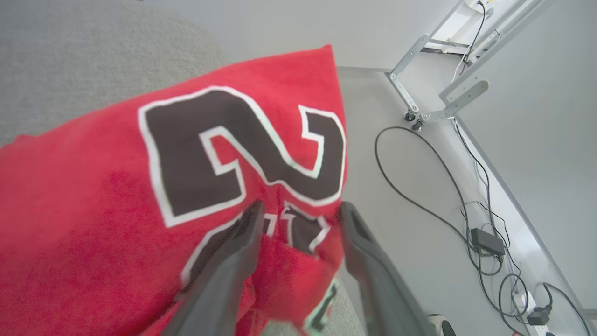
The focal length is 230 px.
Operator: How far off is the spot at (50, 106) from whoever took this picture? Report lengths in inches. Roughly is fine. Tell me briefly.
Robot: From the lens, the spot at (50, 106) is about 6 in away.
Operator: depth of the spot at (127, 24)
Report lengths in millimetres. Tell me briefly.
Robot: The spot at (127, 24) sits 236 mm from the camera.
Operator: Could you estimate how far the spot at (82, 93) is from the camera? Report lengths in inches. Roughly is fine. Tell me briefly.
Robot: The spot at (82, 93) appears at a camera distance of 7 in.
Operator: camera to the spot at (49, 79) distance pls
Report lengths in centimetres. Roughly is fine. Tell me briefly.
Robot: From the lens, the spot at (49, 79) is about 17 cm away.
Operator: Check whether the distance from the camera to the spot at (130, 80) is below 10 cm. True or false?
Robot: false
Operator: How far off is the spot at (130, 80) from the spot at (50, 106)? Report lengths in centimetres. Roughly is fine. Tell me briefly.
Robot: The spot at (130, 80) lies at a distance from the spot at (50, 106) of about 6 cm.
